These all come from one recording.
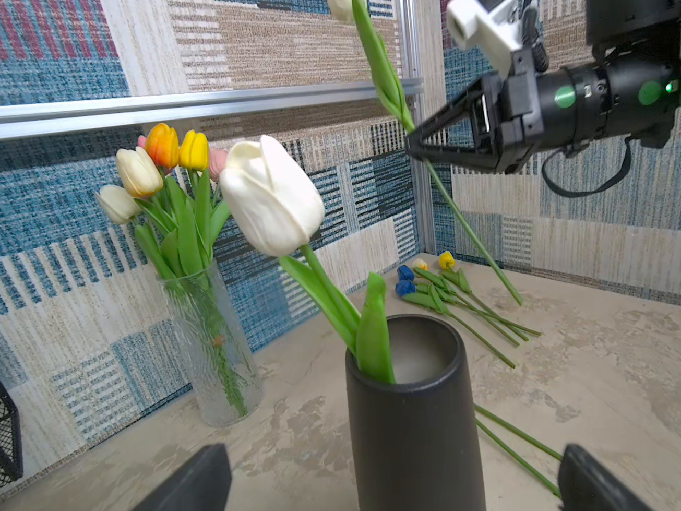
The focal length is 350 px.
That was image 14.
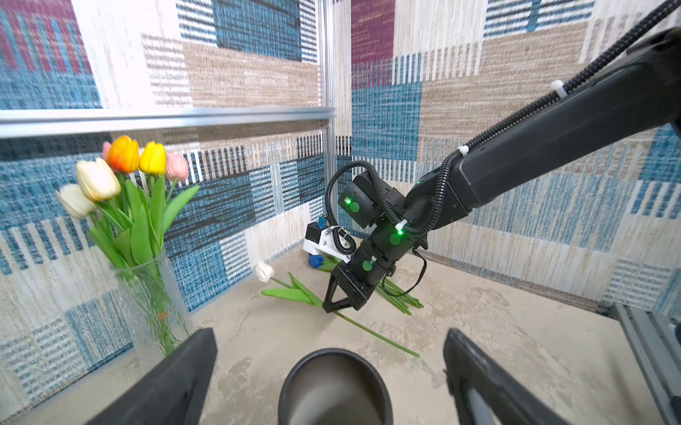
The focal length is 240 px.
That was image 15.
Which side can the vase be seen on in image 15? left
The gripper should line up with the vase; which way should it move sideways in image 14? left
